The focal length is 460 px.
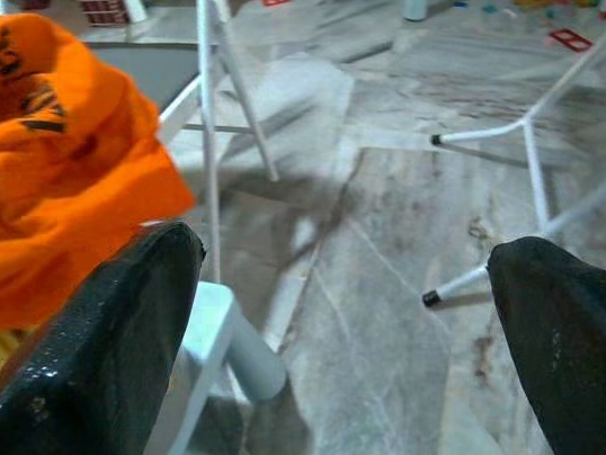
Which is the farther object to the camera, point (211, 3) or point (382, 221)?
point (382, 221)

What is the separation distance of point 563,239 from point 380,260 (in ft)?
1.274

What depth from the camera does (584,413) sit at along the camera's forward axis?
68mm

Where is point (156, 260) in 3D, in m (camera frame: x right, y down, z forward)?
(-0.025, 0.006, 0.078)

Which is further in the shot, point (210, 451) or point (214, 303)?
point (210, 451)

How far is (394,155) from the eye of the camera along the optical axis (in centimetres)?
118.3

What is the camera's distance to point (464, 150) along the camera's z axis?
3.827 feet

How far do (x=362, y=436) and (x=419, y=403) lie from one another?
0.113 metres

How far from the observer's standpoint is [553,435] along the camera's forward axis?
0.253ft

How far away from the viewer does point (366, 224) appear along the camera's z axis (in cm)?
104.2

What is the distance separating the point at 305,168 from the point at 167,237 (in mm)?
1115

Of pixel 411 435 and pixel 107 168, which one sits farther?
pixel 411 435

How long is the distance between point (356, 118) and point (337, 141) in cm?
11.3

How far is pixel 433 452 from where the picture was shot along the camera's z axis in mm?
717

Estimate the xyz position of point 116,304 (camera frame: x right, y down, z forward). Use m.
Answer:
(-0.026, 0.011, 0.065)

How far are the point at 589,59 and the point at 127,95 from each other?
35.68 inches

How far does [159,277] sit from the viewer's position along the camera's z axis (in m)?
0.077

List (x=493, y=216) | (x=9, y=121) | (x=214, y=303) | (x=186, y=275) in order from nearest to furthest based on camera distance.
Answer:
1. (x=186, y=275)
2. (x=9, y=121)
3. (x=214, y=303)
4. (x=493, y=216)

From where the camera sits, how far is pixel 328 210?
3.559ft

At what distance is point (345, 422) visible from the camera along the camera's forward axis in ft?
2.504

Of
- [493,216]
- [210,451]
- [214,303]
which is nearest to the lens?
[214,303]

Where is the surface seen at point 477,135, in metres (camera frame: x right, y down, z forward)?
(0.426, -0.224, 1.102)

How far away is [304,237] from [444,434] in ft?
1.619
